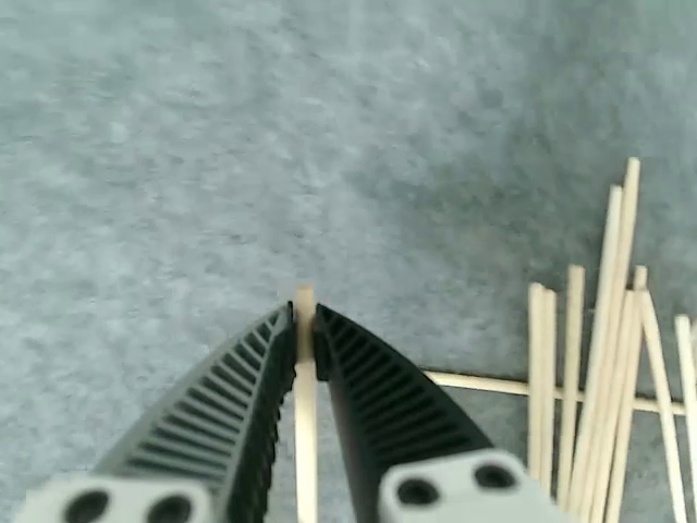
the depth at the surface at <243, 125>, in cm? No need to be exact.
Answer:
Depth: 19 centimetres.
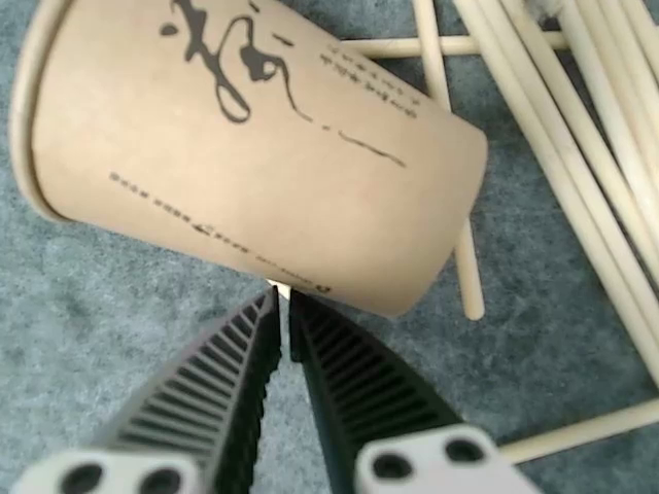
the depth at the tipped paper cup at <248, 154>, in cm? No need to be exact.
Answer:
Depth: 9 centimetres.
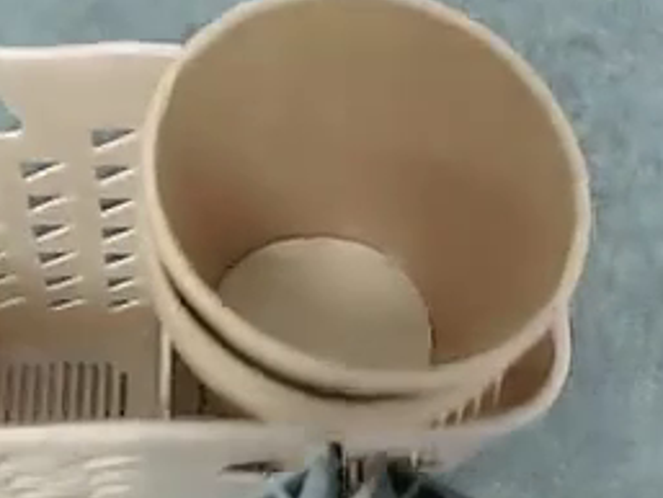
the depth at the surface at <403, 496>, in cm? No need to be exact.
Answer:
Depth: 13 centimetres.
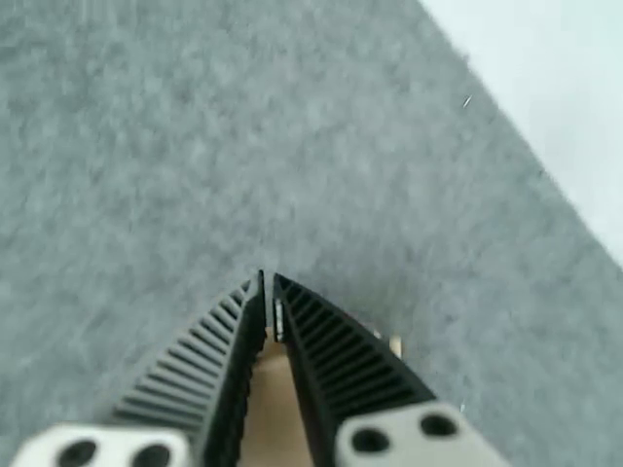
the depth at the surface at <62, 99>, in cm? No need to be exact.
Answer:
Depth: 17 centimetres.
